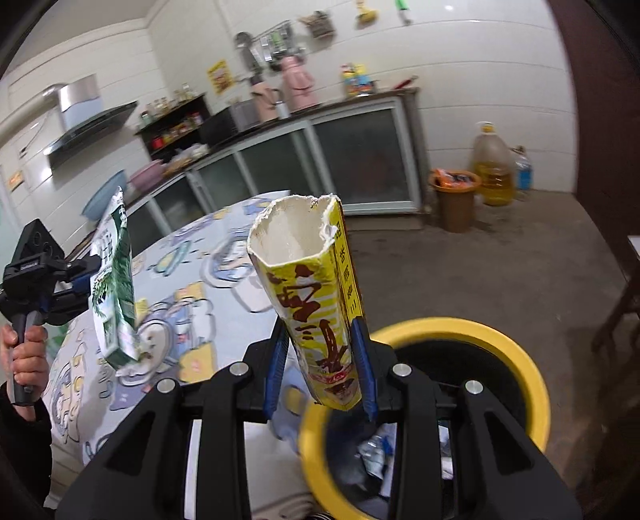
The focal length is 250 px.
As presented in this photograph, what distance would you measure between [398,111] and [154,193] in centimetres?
179.0

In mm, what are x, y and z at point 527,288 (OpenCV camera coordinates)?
(835, 114, 721)

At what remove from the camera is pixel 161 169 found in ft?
5.625

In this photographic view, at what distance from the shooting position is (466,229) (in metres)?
1.126

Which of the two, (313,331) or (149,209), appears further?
(149,209)

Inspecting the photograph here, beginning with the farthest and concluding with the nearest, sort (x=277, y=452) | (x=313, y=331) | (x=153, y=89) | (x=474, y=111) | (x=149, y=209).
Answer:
(x=153, y=89)
(x=149, y=209)
(x=474, y=111)
(x=277, y=452)
(x=313, y=331)

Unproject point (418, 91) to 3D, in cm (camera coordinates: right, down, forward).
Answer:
(61.9, -106.8, 119.1)

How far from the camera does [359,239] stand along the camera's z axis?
137.9 cm

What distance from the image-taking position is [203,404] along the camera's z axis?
6.1cm

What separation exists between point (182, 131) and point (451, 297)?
2697mm

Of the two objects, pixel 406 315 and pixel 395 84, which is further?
pixel 395 84

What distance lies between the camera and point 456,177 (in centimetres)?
111.6

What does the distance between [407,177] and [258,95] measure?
1206 millimetres

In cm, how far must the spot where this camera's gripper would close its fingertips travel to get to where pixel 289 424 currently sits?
17.3

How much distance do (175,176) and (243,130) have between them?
70.5 cm

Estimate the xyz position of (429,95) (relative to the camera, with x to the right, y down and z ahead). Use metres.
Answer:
(0.689, -1.034, 1.178)

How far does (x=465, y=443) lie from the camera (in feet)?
0.156

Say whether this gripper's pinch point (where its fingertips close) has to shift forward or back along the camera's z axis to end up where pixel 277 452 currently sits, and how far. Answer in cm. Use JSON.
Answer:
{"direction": "forward", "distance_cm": 5.8}

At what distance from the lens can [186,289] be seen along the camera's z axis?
44.7 centimetres

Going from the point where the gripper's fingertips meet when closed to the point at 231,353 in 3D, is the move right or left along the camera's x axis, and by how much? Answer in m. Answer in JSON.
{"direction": "left", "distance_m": 0.114}

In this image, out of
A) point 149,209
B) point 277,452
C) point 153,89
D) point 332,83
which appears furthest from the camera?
point 153,89

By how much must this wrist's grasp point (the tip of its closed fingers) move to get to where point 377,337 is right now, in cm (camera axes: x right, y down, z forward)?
(7.2, 6.1, 16.7)

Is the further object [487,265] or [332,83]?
[332,83]

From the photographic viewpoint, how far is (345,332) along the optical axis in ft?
0.344

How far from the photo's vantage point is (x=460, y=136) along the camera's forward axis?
4.119 ft

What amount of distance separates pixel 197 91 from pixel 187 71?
0.929 ft

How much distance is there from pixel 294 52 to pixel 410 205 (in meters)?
1.370
